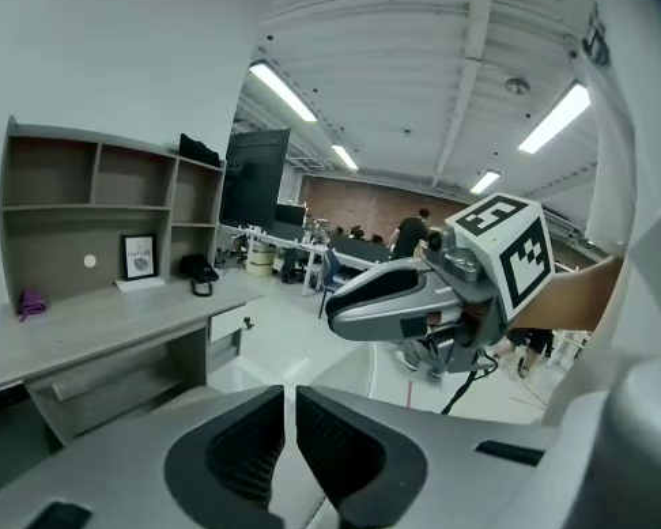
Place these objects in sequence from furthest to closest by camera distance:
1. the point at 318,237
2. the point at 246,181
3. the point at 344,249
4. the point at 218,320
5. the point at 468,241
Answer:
the point at 318,237
the point at 344,249
the point at 246,181
the point at 218,320
the point at 468,241

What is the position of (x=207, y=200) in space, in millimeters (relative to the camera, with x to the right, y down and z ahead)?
(-623, -346, 928)

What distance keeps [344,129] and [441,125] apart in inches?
65.34

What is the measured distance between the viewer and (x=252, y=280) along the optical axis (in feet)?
10.091

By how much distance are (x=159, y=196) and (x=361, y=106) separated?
299.8cm

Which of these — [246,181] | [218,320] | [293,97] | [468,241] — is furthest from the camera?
[293,97]

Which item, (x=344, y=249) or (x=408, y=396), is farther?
(x=344, y=249)

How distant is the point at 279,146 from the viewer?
1.269 meters

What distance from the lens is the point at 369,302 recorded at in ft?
0.518

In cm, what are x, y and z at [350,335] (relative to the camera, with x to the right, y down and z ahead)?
(1.6, 5.4, 15.1)

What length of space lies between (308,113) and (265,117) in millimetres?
1134

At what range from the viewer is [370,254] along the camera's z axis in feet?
8.461

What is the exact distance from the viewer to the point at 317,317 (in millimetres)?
2433

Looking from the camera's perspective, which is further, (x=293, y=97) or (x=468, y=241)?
(x=293, y=97)

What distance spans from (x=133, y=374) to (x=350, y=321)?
1.120m

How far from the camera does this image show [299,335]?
194.4cm

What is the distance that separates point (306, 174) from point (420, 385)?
550.3cm

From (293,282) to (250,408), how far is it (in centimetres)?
356.9

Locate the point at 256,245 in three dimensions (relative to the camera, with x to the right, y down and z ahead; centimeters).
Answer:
(-124.8, -34.0, 332.8)

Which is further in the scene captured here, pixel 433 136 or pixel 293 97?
pixel 433 136

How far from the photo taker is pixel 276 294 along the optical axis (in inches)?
110.87

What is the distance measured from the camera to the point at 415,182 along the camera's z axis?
5.045 meters

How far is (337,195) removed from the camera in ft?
18.385
